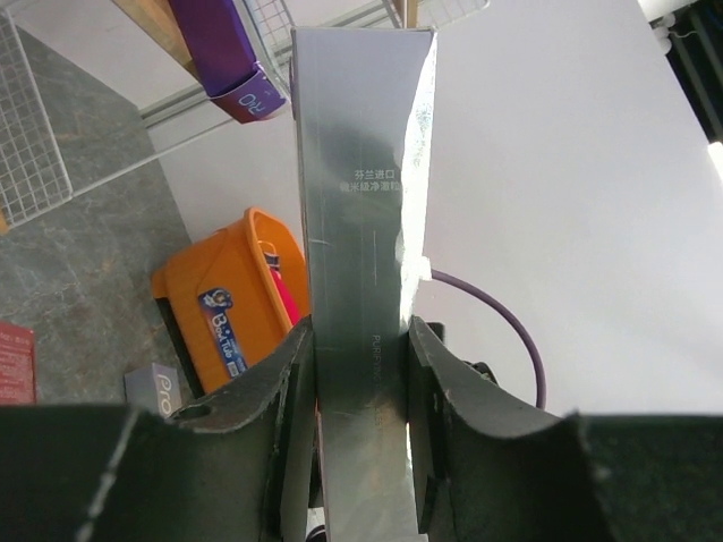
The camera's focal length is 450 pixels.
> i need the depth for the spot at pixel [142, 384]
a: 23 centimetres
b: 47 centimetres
b
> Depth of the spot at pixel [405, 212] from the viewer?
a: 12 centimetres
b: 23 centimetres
a
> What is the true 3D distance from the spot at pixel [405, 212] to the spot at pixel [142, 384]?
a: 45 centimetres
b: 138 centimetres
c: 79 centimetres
a
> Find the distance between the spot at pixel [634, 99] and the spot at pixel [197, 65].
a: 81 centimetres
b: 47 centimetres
a
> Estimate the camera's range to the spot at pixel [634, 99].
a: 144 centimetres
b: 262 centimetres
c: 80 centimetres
c
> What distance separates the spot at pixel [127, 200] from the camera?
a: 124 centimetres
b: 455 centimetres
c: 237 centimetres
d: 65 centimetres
d
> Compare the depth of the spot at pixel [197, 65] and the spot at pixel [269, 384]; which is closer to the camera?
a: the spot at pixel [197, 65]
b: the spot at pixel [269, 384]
b
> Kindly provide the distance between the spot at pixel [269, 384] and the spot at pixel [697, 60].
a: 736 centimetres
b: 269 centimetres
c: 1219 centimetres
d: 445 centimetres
b
